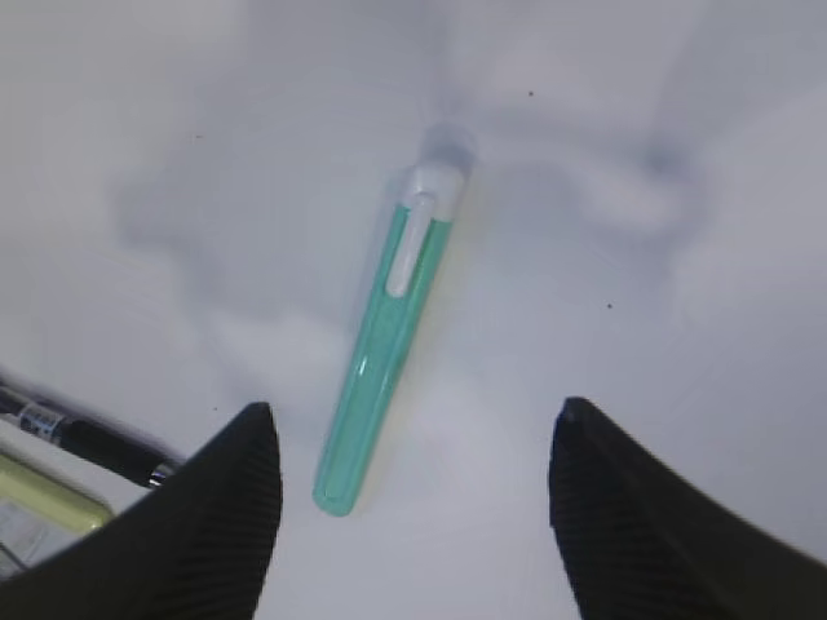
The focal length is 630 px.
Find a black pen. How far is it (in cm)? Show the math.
Location: (84, 438)
Opposite edges: (75, 453), (90, 422)
Span in the image = sqrt((90 - 75)^2 + (453 - 422)^2) = 34 px
Physical span ≈ 1.2 cm
Distance from the camera = focal length * physical span / span in the image = 630 * 1.2 / 34 = 22.2 cm
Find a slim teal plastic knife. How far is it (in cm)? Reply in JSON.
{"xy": [423, 216], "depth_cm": 16.2}
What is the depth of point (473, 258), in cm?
17.6
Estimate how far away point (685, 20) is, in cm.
14.3
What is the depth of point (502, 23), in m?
0.15
